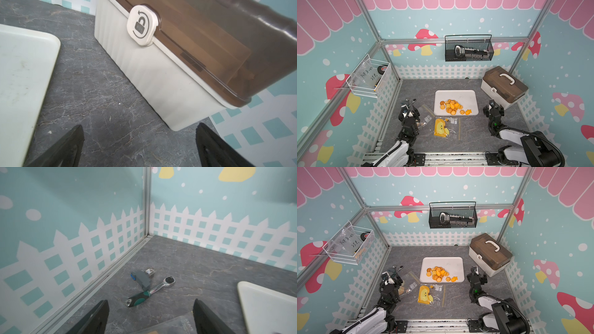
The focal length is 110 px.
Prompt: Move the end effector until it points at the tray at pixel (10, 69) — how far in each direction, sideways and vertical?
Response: left by 0.216 metres; up by 0.002 metres

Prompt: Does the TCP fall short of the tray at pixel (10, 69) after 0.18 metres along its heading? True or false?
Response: false

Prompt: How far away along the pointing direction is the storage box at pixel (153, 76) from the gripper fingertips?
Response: 0.112 metres

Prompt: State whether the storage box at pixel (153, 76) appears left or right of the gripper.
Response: right

